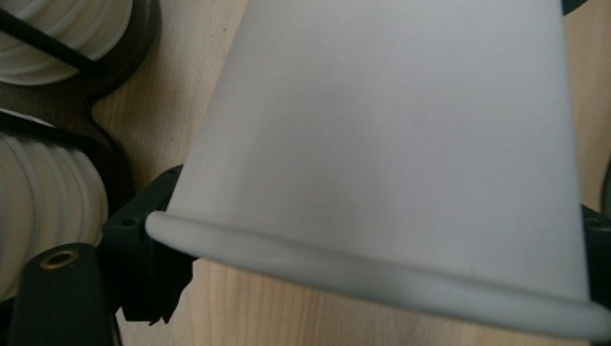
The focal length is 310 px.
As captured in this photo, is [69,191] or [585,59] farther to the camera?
[585,59]

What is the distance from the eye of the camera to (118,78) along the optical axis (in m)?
0.157

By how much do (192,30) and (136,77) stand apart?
3.9 centimetres

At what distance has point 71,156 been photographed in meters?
0.136

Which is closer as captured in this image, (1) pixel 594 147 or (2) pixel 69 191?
(2) pixel 69 191

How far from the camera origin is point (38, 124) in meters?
0.116

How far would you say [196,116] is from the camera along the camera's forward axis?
16.9 cm

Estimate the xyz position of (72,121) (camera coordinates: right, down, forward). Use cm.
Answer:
(-11.3, -2.5, 15.1)

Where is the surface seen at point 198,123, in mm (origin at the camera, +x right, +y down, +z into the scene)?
(-58, -27, 169)

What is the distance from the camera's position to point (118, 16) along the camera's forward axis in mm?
147

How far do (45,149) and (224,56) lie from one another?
0.094 m

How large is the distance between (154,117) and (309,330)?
14.4 cm

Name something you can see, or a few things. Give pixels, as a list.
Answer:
- rolled lip (360, 268)

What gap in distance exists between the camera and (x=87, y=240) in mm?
136

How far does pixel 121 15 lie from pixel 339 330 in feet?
0.650

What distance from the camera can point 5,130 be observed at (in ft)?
0.336

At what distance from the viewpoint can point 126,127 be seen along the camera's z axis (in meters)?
0.164

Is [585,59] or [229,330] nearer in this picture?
[229,330]
